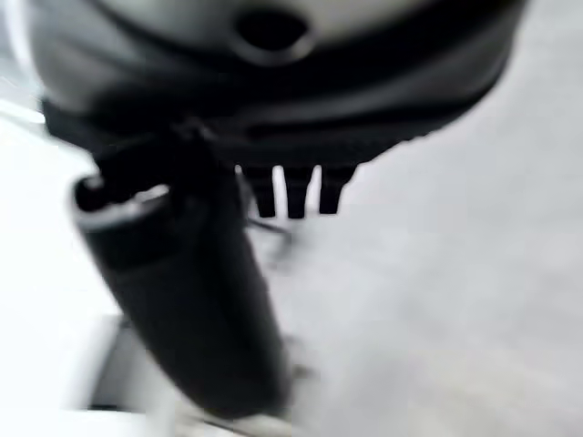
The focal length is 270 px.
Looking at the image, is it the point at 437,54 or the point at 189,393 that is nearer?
the point at 437,54

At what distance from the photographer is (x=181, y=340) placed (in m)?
0.07

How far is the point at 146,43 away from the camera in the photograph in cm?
4.5

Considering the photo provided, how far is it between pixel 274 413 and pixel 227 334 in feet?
0.12

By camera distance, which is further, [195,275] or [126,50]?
[195,275]

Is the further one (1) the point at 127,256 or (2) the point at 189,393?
(2) the point at 189,393

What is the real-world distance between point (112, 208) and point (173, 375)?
5.2 centimetres

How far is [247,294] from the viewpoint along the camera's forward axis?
0.08 meters

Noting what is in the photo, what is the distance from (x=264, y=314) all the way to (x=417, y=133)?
0.205 feet

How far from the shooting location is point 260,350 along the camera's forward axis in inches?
3.00

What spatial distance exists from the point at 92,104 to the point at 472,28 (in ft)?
0.23

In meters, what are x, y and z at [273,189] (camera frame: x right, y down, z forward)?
(-0.008, -0.017, 0.124)

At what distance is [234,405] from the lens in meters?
0.09

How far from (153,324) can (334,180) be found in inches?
3.33

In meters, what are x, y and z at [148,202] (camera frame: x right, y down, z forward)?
(-0.031, -0.005, 0.060)

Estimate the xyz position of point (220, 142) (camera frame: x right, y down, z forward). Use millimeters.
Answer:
(-16, -19, 62)

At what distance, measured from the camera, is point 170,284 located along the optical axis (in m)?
0.07

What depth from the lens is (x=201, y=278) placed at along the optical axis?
68 mm

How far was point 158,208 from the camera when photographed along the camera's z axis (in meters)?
0.06

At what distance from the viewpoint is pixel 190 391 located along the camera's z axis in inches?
3.29

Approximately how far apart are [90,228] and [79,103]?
0.083 feet
